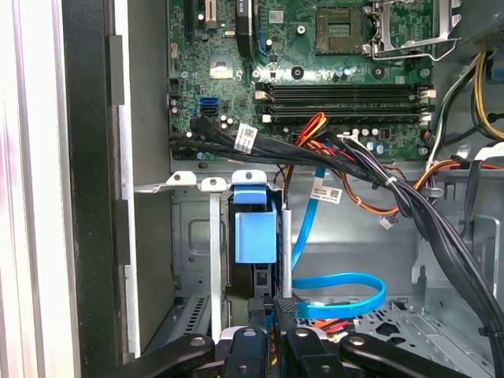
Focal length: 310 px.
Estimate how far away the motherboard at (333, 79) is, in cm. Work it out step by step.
Real size ≈ 24.2 cm
Opposite edges: (168, 79), (430, 79)
Apparent size = 430 - 168 = 262 px
Distance = focal length * real size / apparent size = 310 * 24.2 / 262 = 28.6 cm
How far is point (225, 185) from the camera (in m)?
0.157
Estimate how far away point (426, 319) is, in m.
0.290
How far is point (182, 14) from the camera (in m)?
0.287
